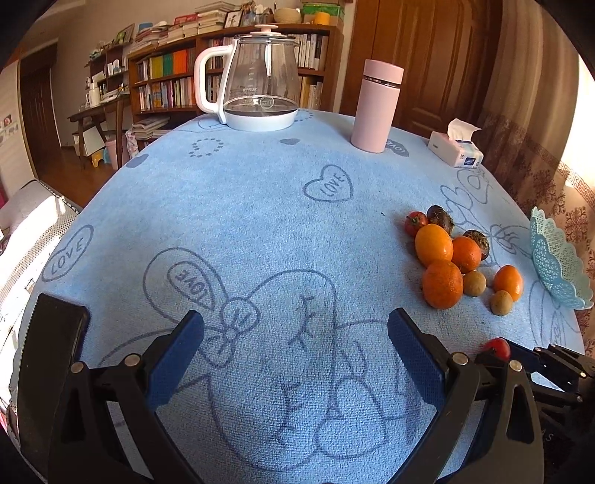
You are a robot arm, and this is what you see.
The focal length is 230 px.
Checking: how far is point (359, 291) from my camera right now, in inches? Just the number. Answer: 6.6
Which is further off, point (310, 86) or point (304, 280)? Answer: point (310, 86)
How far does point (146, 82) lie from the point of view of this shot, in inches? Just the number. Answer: 45.1
